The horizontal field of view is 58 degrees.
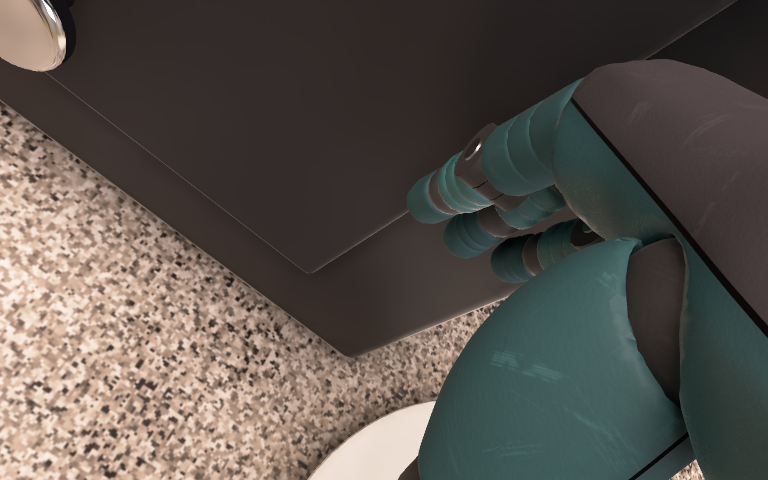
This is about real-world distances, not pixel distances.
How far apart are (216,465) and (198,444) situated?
1.3cm

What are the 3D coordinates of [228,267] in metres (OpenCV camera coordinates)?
(-0.077, 0.014, 0.344)

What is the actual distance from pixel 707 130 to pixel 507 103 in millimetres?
110

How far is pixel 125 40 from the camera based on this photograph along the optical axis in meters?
0.237

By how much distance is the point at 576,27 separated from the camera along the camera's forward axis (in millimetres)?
170

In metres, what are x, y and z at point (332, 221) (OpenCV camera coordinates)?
(-0.020, -0.007, 0.268)

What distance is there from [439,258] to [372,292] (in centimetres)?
4.9

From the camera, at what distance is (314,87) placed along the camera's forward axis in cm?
21.9

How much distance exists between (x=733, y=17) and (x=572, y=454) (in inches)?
4.96

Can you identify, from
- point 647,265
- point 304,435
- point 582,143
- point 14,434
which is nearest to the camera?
point 647,265

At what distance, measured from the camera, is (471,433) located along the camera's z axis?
89 mm

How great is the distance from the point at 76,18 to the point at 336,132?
9.9 centimetres

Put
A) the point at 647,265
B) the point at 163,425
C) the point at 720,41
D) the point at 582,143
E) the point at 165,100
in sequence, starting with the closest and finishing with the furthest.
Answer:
the point at 647,265, the point at 582,143, the point at 720,41, the point at 165,100, the point at 163,425

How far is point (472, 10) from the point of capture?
0.582 ft

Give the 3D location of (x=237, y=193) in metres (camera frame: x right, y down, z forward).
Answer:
(-0.059, -0.019, 0.279)

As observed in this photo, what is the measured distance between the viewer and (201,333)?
334mm

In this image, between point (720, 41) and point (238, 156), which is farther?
point (238, 156)

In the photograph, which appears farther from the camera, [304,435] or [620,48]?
[304,435]

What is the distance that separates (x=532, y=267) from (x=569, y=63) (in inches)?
2.27

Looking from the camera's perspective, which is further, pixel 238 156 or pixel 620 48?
pixel 238 156

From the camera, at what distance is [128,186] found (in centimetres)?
32.4

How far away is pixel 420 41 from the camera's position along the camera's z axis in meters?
0.191

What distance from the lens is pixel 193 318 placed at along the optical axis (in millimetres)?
334
